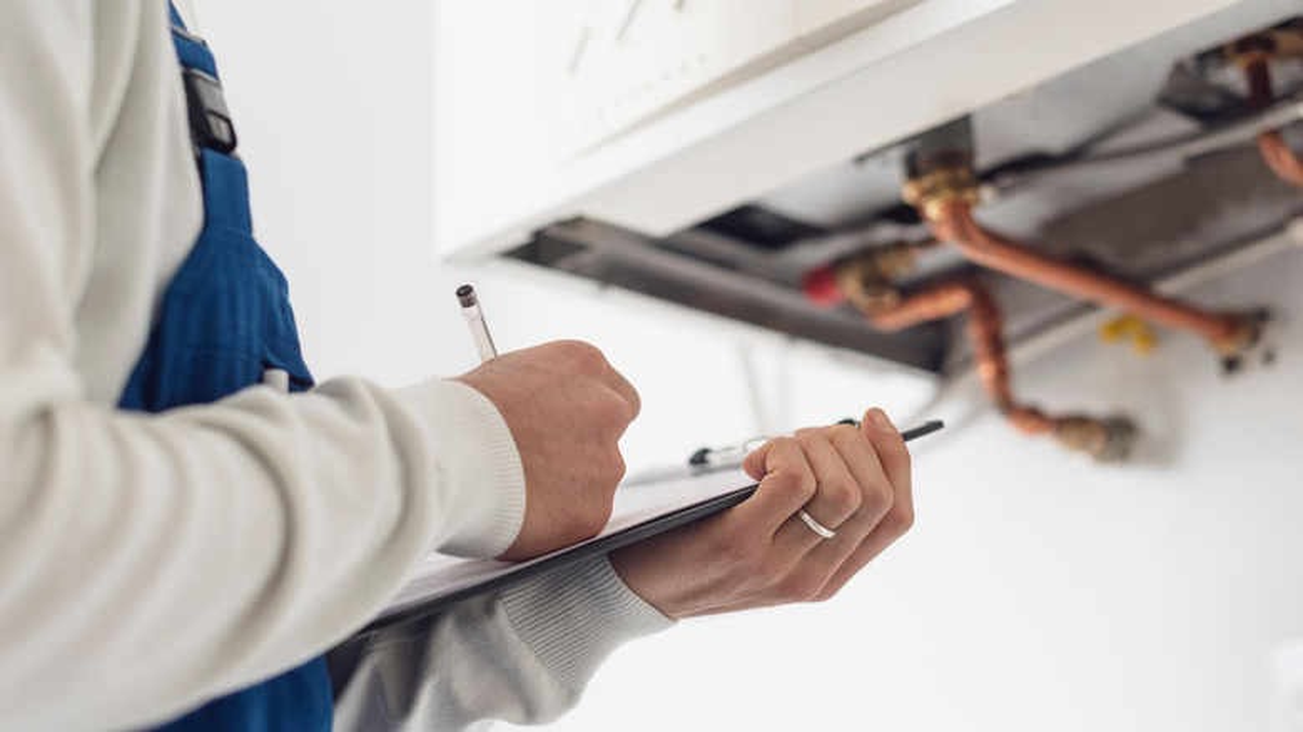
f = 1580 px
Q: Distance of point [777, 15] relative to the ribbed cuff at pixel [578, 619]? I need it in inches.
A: I get 16.3 in.
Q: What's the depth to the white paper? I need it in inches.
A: Somewhere near 30.9 in.
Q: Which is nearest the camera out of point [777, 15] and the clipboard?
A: It's the clipboard.
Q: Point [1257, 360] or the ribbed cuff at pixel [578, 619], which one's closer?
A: Should be the ribbed cuff at pixel [578, 619].
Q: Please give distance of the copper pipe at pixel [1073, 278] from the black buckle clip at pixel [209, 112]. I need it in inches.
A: Just about 31.0 in.
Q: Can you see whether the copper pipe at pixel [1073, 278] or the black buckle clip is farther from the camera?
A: I think the copper pipe.
